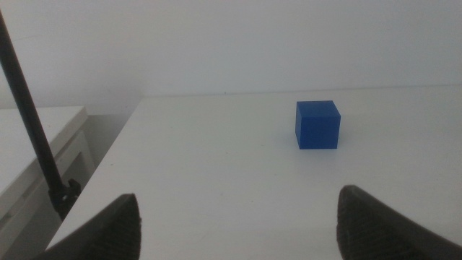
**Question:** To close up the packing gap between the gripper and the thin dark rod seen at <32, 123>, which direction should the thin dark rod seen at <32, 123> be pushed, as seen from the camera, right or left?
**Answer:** right

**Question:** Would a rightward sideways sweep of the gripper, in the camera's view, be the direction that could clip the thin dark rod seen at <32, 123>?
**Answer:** no

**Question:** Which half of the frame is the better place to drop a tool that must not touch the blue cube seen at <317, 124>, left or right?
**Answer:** left

